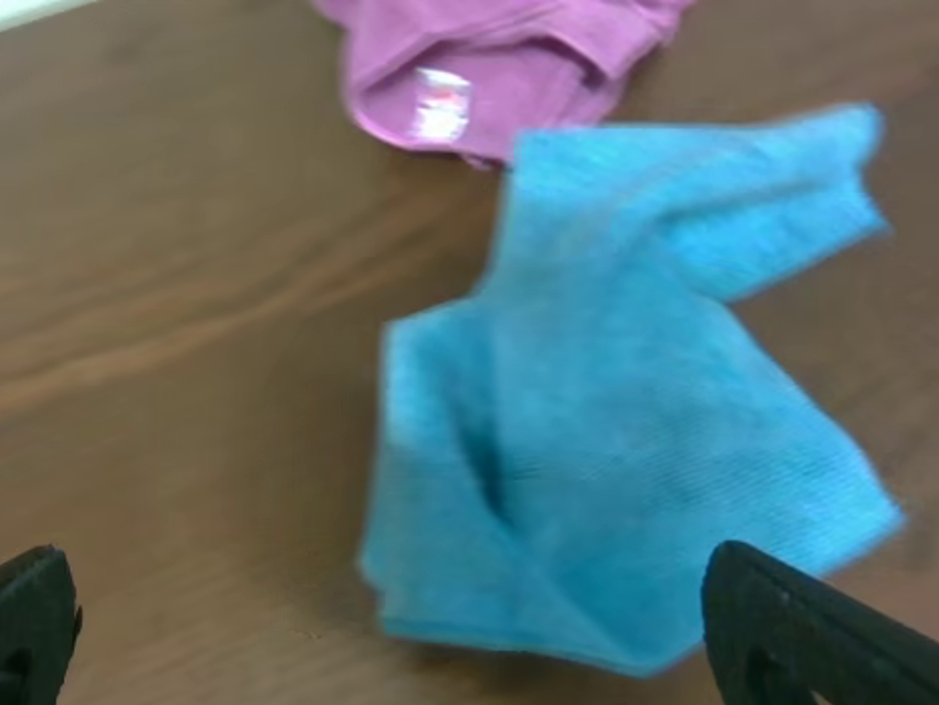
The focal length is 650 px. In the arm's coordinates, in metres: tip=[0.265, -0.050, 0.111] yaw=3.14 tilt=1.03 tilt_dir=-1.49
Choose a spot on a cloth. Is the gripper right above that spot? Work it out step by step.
Cloth: pixel (600, 442)
Spot straight below the gripper: (440, 700)
Error right in the image ≈ 0.055 m
Error up in the image ≈ 0.067 m
Image right, in the arm's axes = (cos(yaw), sin(yaw)) = (cos(3.14), sin(3.14)) = (-1.000, 0.002)
Image up, in the arm's axes = (-sin(yaw), cos(yaw)) = (-0.002, -1.000)
Move = error right · image right + error up · image up = 0.055 · (-1.000, 0.002) + 0.067 · (-0.002, -1.000) = (-0.055, -0.067) m
New position = tip + move = (0.265, -0.050) + (-0.055, -0.067) = (0.210, -0.117) m
Length of the move = √((-0.055)² + (-0.067)²) = 0.087 m
Lined up (within 0.02 m)? 0.087 ≥ 0.02, so no
